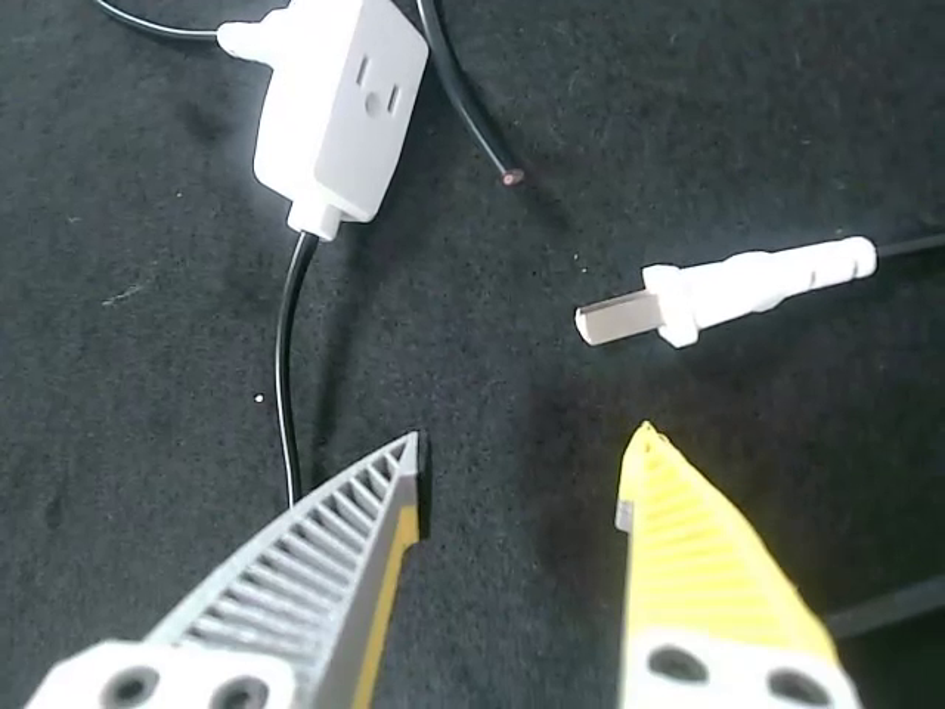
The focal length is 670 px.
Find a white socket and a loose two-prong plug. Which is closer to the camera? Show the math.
White socket: pixel (334, 110), depth: about 14.9 cm
Loose two-prong plug: pixel (722, 287), depth: about 12.7 cm
Depths: 12.7 < 14.9
Closer: loose two-prong plug
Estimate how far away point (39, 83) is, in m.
0.227
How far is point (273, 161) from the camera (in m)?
0.152
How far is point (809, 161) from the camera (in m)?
0.138
